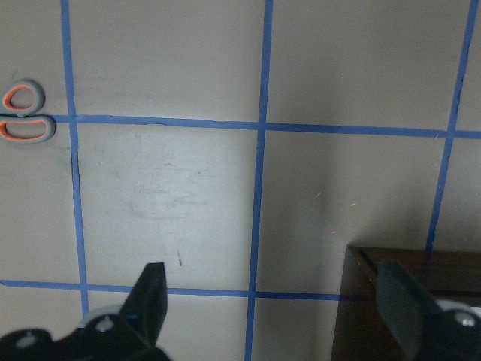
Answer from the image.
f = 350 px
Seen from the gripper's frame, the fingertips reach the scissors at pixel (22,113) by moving 11.6 inches to the left, 2.4 inches up and 11.2 inches forward.
